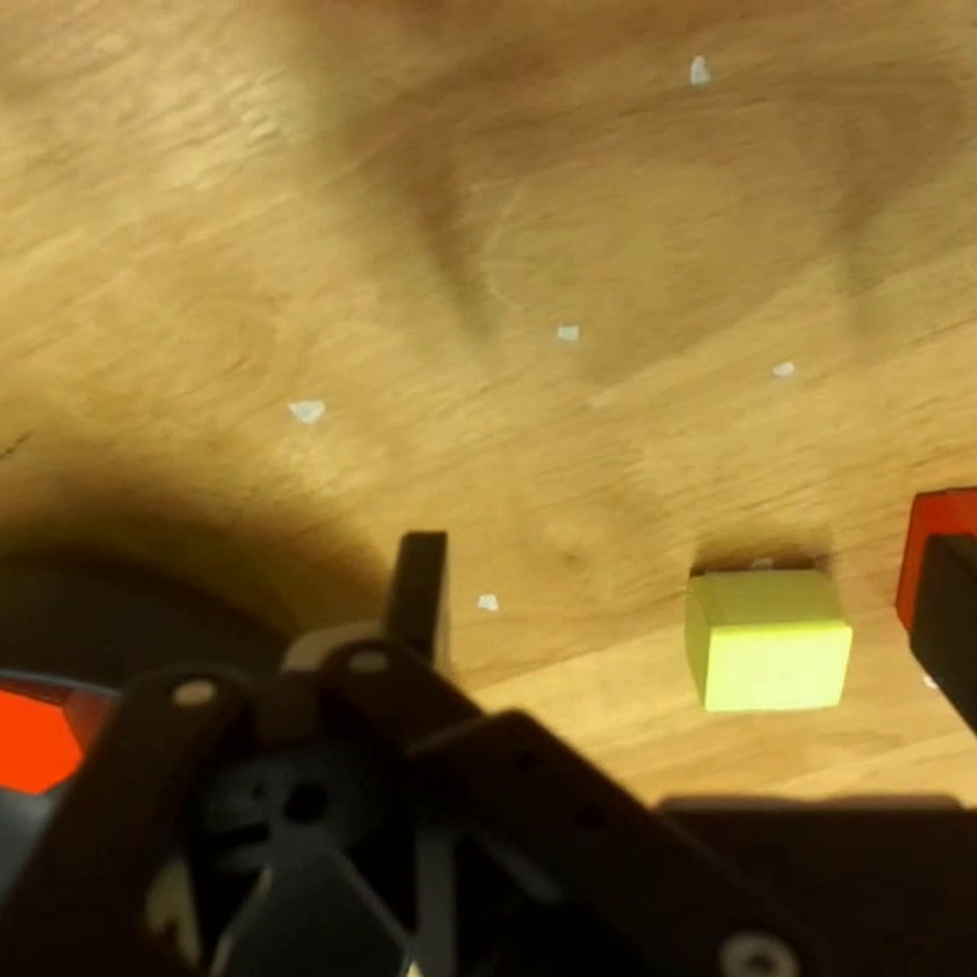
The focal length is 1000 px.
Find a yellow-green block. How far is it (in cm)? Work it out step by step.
Location: (768, 633)
Opposite edges: (687, 642), (851, 638)
Size in pixels = sqrt((851 - 687)^2 + (642 - 638)^2) = 164 px
Physical size ≈ 4.0 cm
Depth = focal length * physical size / size in pixels = 1000 * 4.0 / 164 = 24.4 cm
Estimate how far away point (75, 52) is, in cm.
18.7
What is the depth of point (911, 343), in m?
0.226
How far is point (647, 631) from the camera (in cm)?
27.5
